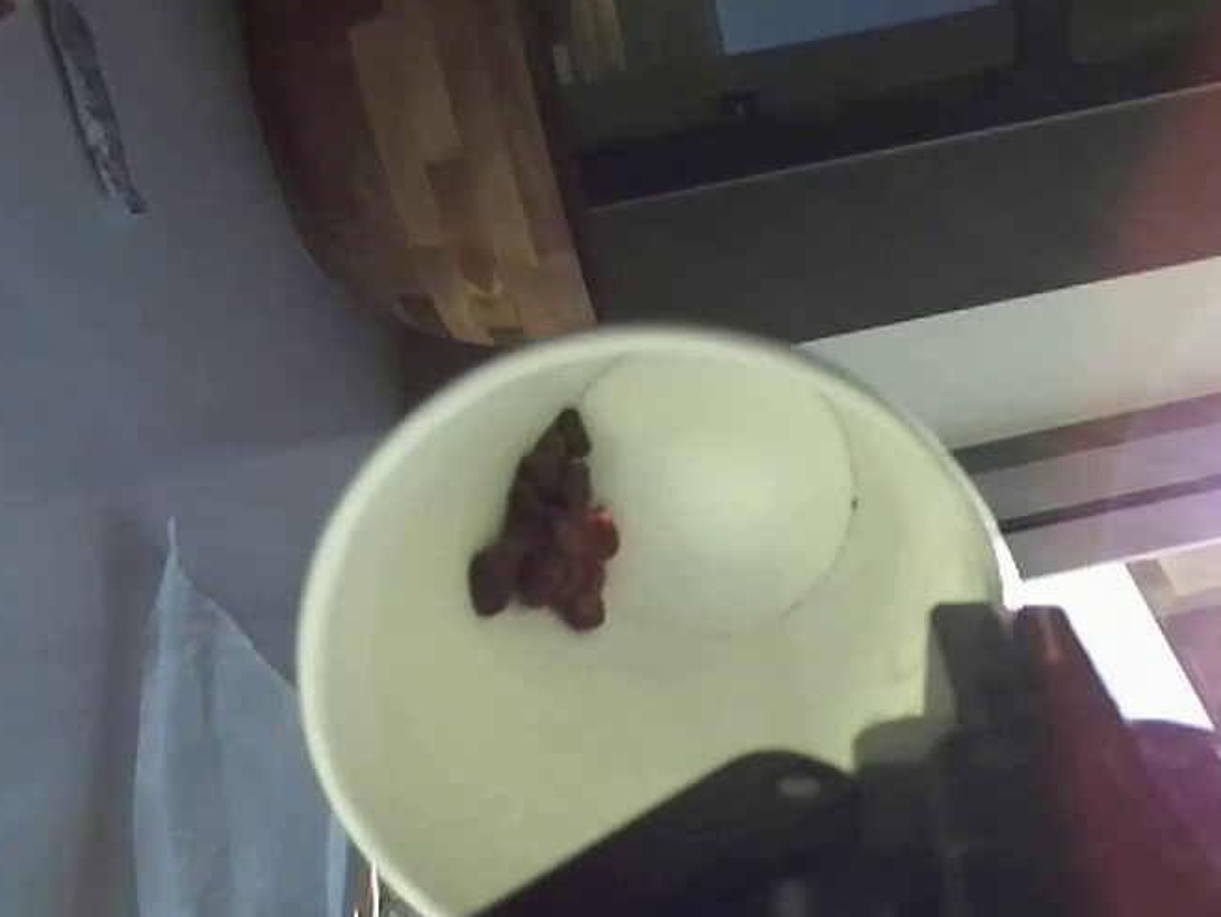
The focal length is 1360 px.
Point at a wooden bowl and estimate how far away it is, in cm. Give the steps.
Pixel: (418, 116)
Edges: (263, 130), (554, 101)
Size in the image = sqrt((554 - 263)^2 + (130 - 101)^2) = 292 px
Actual size ≈ 15.3 cm
Distance = focal length * actual size / size in the image = 1360 * 15.3 / 292 = 71.3 cm
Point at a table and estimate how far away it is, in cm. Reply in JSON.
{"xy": [6, 377], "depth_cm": 38.8}
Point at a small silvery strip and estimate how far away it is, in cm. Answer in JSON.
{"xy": [89, 104], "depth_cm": 48.1}
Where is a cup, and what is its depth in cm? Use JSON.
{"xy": [655, 711], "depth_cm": 23.0}
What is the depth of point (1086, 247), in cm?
98.7
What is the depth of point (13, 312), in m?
0.40
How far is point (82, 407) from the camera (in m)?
0.43
